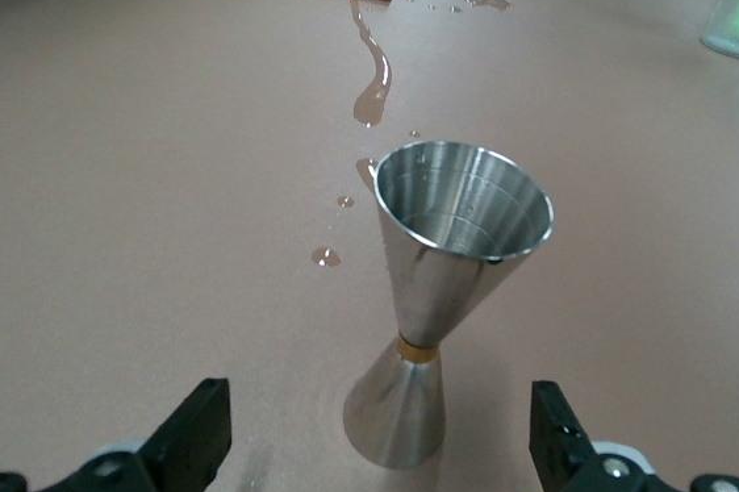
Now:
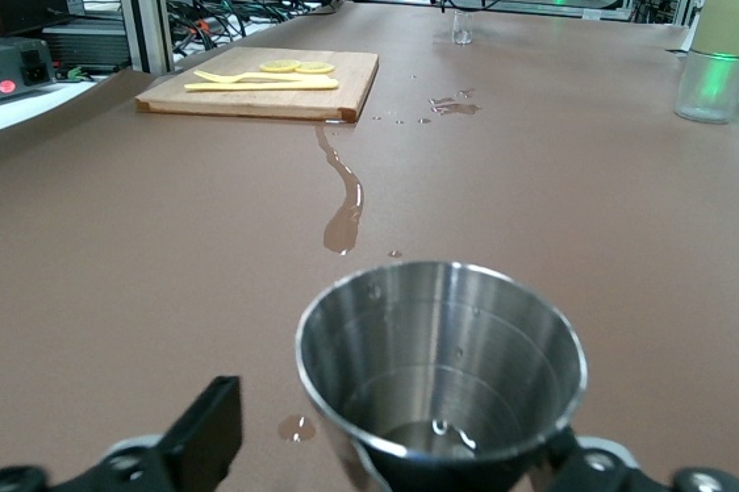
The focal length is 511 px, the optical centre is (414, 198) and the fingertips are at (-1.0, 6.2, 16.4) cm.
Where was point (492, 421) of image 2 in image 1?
[484, 254]
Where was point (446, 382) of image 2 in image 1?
[458, 228]
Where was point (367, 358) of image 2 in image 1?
[413, 201]
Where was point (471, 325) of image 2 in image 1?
[482, 192]
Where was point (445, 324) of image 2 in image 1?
[465, 189]
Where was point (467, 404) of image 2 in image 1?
[469, 244]
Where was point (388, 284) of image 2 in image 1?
[434, 154]
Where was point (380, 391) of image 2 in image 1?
[417, 224]
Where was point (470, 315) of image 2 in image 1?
[483, 184]
